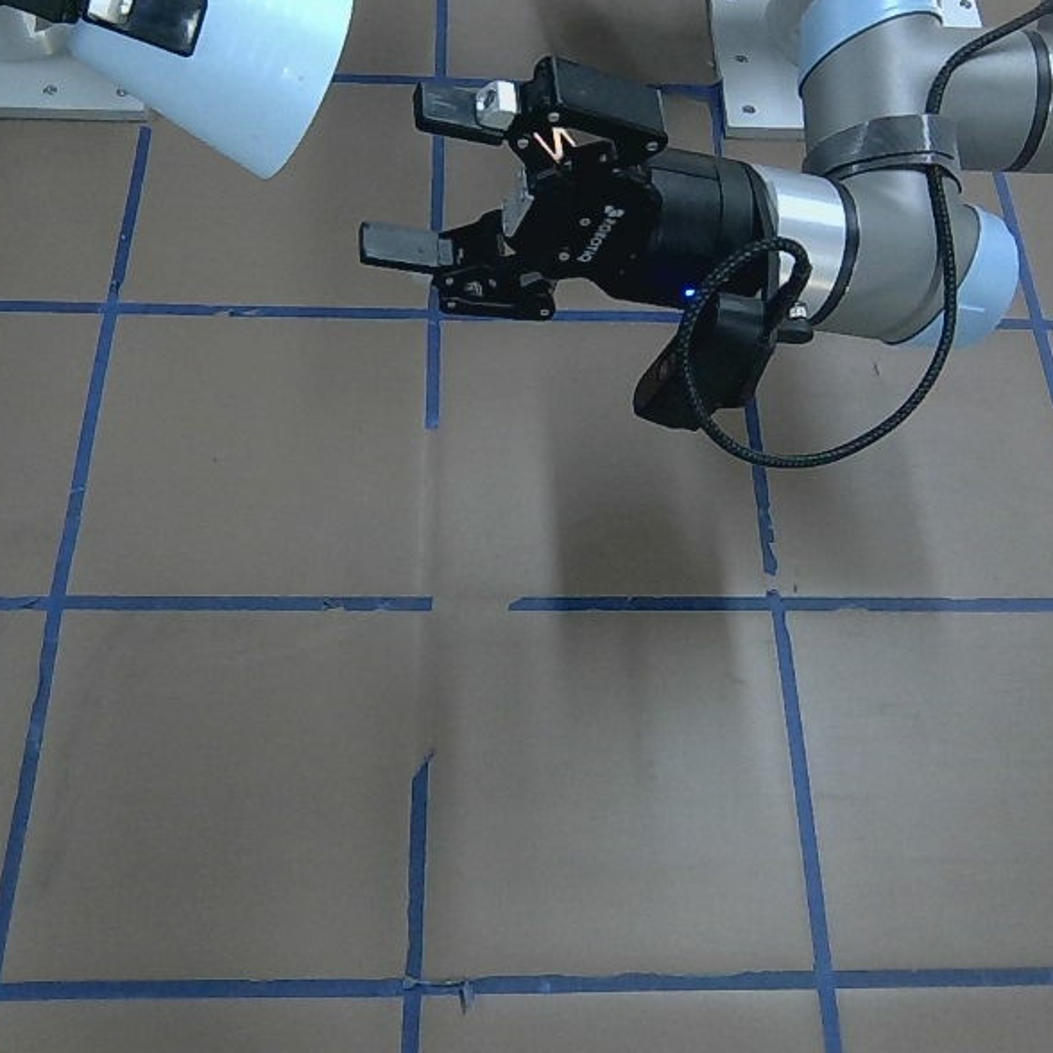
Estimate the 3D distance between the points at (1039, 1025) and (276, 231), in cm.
76.3
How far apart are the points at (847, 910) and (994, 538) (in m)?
0.29
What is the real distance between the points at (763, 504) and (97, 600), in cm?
46.9
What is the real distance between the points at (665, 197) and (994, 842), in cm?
49.6
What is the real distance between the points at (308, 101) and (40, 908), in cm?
54.4
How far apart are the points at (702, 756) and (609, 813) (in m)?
0.07
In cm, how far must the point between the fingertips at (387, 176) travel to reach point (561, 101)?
9.1
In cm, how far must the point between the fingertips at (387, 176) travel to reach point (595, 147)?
9.3
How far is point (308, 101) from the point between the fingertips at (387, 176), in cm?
9.7
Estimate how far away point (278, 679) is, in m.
0.83
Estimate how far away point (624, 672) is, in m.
0.83
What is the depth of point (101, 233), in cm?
99.4
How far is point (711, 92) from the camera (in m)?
1.09
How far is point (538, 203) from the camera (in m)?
0.56
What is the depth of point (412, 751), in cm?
80.2
